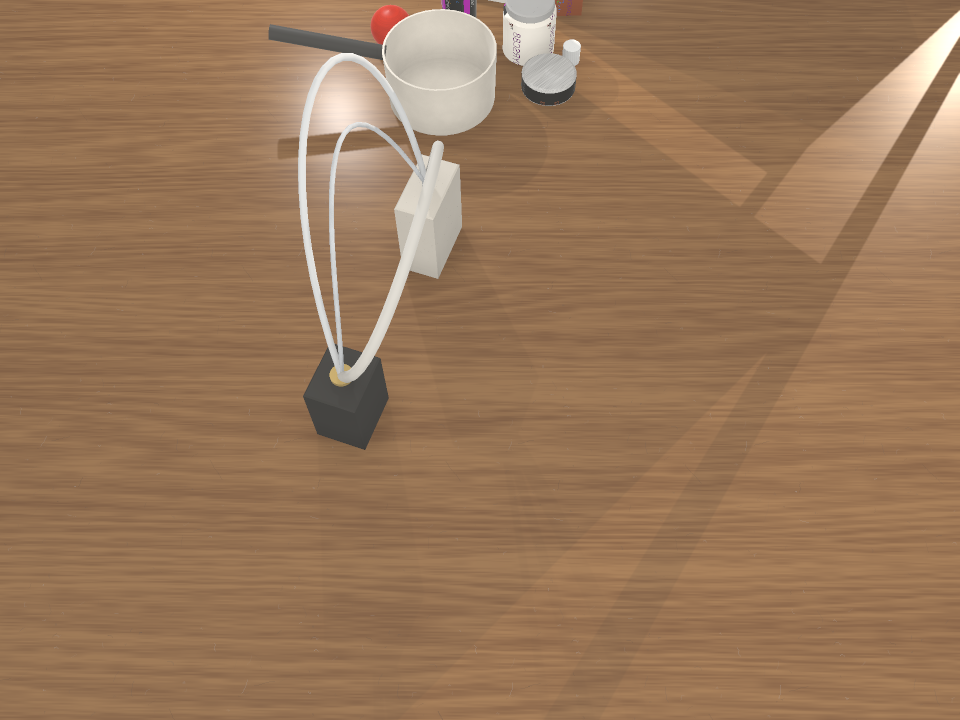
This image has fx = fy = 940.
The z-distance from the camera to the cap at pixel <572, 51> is 1.48 m.
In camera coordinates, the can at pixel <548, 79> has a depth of 1.44 m.
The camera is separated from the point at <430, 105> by 1.38 m.
